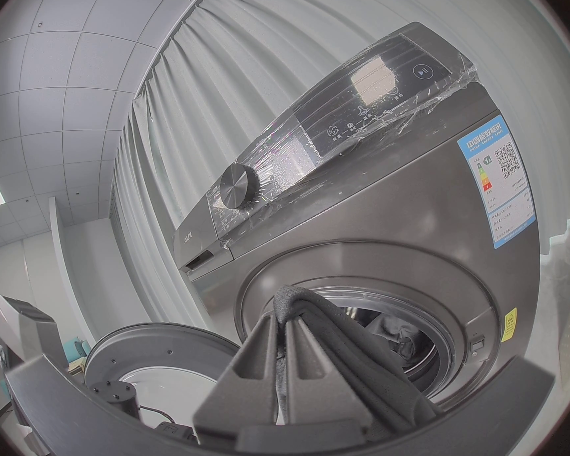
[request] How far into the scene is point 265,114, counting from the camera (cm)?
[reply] 77 cm.
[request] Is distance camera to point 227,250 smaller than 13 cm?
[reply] No.
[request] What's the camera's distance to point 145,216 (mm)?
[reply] 1385 mm.
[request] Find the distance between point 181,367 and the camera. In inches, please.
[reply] 10 in.
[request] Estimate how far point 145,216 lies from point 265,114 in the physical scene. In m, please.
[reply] 1.49 m.
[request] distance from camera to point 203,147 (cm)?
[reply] 97 cm.
